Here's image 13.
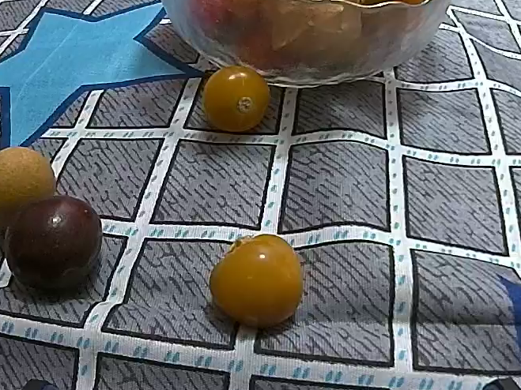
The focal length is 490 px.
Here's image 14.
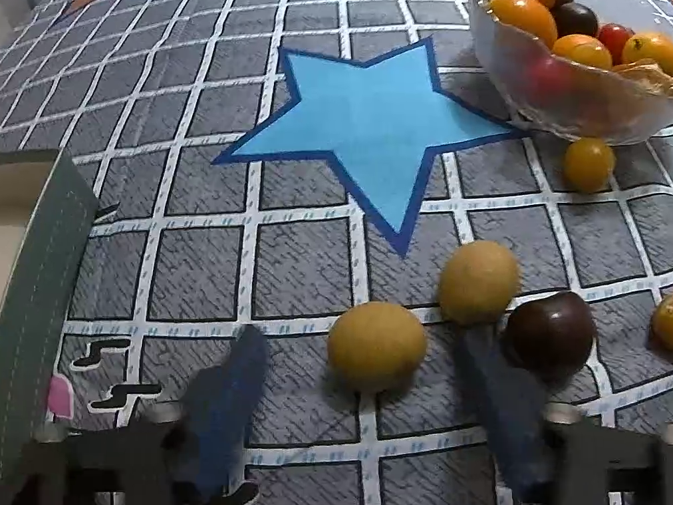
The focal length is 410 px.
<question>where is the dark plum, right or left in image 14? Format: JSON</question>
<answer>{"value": "right"}</answer>
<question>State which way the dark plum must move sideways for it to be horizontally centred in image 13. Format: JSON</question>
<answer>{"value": "right"}</answer>
